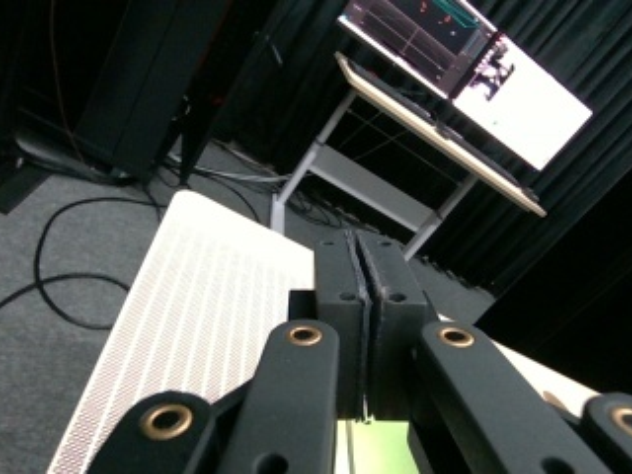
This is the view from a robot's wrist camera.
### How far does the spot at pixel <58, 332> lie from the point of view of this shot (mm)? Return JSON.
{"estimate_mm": 1000}

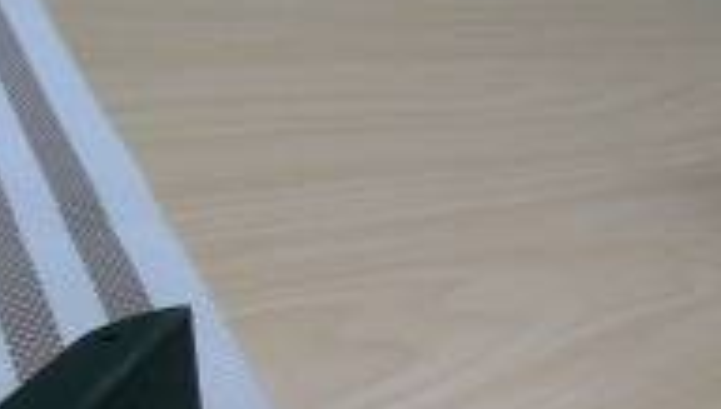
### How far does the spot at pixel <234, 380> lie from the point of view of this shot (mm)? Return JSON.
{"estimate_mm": 198}

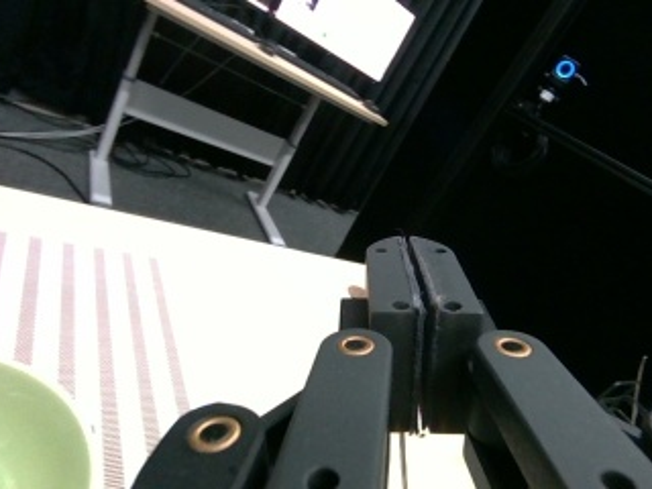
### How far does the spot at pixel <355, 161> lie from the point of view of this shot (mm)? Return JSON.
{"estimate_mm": 2717}

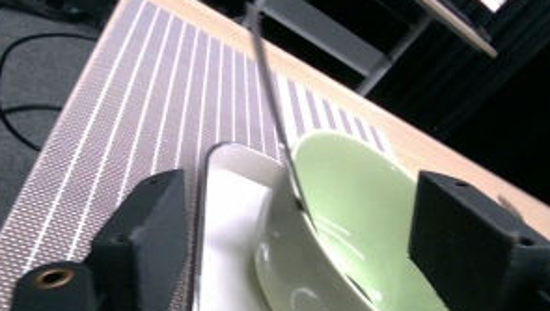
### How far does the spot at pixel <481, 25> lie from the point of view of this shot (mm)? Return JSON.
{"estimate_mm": 2242}

